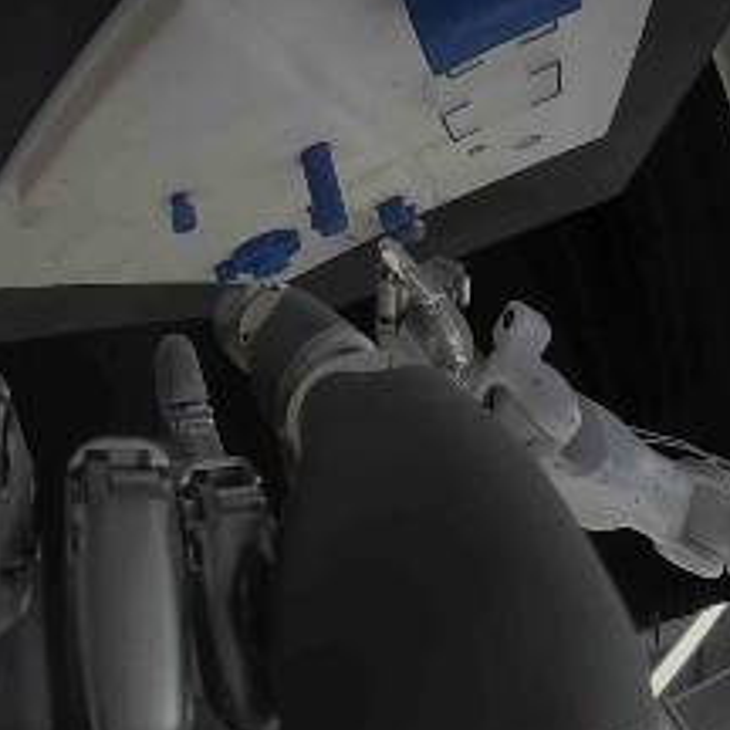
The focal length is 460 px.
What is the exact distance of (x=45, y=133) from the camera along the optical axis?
0.453 feet

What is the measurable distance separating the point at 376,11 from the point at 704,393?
1811mm

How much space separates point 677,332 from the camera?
1446 mm

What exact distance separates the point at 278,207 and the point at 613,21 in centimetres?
22.7

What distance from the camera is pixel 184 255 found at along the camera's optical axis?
12.84 inches

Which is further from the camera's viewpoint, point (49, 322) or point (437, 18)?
point (49, 322)

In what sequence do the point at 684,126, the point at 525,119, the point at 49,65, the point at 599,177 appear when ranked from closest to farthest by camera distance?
the point at 49,65 < the point at 525,119 < the point at 599,177 < the point at 684,126

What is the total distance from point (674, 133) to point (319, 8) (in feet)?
5.275

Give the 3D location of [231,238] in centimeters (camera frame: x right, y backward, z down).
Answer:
(-9.9, -33.2, -7.8)

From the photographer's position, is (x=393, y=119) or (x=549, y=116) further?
(x=549, y=116)

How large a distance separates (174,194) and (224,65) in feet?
0.269

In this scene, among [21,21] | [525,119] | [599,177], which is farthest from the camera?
[599,177]

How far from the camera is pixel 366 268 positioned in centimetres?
64.0

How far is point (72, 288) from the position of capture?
0.970 feet

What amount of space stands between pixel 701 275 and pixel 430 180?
4.902ft

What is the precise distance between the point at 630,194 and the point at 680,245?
230 millimetres

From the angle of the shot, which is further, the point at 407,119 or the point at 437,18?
the point at 407,119

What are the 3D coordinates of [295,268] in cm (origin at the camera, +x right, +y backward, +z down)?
(-7.4, -49.1, -8.5)

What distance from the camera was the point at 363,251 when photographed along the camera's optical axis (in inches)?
21.34

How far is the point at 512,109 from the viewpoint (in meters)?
0.245

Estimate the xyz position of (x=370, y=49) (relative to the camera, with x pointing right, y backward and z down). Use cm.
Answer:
(0.5, -18.4, -11.1)

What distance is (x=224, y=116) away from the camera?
16.8 centimetres

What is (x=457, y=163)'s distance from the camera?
0.351 meters
